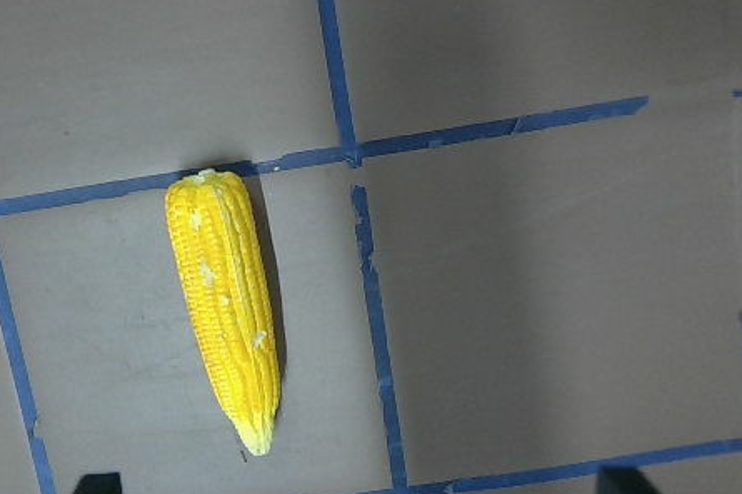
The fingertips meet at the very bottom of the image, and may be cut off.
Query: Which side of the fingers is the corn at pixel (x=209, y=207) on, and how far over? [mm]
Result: Left 63 millimetres.
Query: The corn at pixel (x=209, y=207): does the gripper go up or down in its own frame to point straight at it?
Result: Up.
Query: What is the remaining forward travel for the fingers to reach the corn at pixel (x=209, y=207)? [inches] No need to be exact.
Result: 11 inches.
